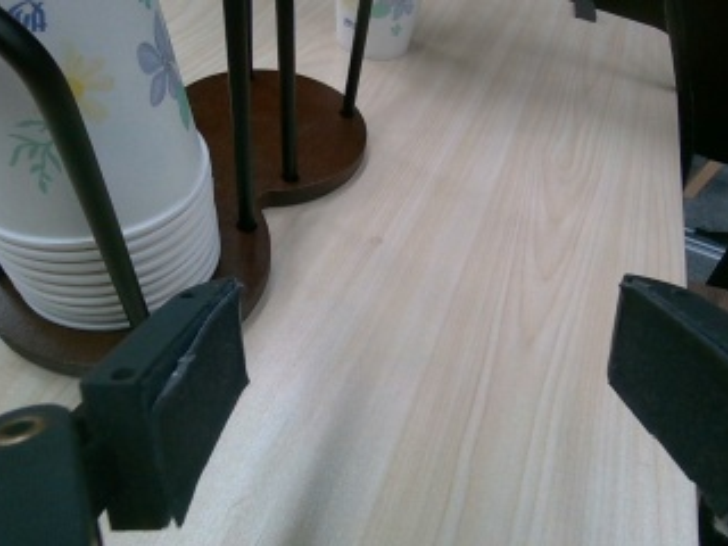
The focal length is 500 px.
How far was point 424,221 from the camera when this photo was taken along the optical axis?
24.7 centimetres

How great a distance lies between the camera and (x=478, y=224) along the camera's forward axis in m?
0.251

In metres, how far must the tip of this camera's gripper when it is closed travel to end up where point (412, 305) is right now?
0.100

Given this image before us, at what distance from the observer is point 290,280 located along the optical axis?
213 millimetres

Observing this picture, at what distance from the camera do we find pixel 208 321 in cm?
8.3

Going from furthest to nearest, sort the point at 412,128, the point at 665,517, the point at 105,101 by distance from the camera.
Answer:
1. the point at 412,128
2. the point at 665,517
3. the point at 105,101

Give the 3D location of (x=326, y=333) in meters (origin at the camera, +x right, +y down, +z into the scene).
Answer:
(-0.015, 0.024, 0.199)

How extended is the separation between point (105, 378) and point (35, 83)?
0.060 metres

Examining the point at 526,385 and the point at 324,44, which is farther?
the point at 324,44

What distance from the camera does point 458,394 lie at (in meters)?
0.189

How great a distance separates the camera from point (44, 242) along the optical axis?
0.456ft

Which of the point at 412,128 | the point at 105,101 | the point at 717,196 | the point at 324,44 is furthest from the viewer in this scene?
the point at 717,196

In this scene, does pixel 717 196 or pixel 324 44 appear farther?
pixel 717 196

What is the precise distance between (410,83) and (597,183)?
0.137m

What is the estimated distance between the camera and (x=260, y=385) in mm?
181

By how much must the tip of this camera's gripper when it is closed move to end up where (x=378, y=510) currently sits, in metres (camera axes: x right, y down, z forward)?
(-0.009, 0.069, 0.046)

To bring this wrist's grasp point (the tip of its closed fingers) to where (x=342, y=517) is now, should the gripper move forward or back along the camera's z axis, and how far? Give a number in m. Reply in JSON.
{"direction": "forward", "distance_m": 0.043}

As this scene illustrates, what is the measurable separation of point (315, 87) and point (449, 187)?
0.329 ft

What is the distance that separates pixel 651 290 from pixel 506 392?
11.6cm

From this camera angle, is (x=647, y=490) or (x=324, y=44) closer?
(x=647, y=490)

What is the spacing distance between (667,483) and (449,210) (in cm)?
15.1

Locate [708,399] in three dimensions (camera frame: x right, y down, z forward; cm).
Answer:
(5.0, 1.8, 6.9)

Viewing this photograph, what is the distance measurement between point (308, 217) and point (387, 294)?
0.187 feet

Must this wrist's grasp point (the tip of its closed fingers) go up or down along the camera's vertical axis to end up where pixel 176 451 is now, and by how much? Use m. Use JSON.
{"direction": "down", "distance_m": 0.018}

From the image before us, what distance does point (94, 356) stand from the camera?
0.169 meters

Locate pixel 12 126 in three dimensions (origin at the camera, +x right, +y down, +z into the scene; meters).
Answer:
(-0.081, -0.034, 0.116)

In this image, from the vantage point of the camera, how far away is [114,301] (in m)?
0.163
